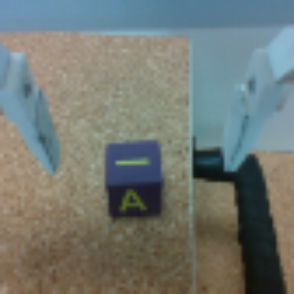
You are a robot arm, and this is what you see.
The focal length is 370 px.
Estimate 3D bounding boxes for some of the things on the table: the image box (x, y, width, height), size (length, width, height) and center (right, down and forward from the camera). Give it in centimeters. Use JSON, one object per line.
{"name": "purple cube", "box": [105, 140, 59, 77], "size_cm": [3.5, 3.4, 3.8], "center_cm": [-0.8, 2.2, 24.1]}

